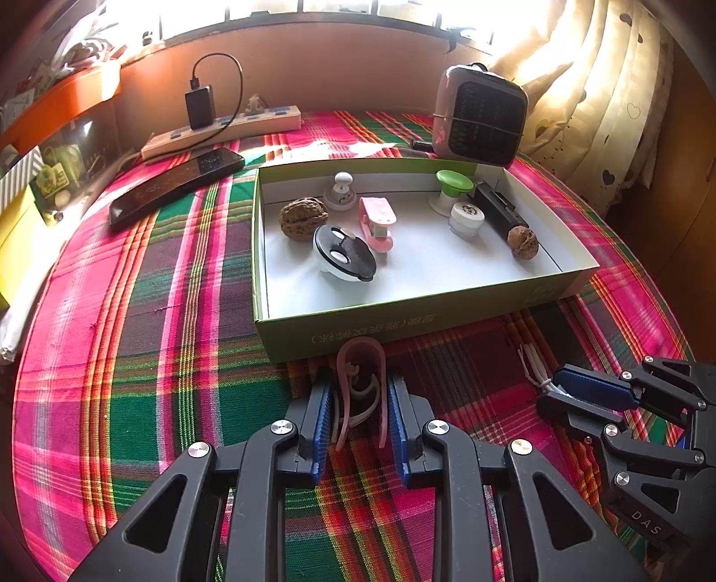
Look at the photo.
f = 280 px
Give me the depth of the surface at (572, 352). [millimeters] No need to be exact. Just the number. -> 148
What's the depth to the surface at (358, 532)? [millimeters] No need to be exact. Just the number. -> 86
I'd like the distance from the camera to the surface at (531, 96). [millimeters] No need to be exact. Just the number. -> 358
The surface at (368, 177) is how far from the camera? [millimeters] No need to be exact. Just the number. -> 212
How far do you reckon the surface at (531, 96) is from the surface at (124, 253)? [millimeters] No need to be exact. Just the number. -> 698
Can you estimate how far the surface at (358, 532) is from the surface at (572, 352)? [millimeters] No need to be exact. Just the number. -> 173
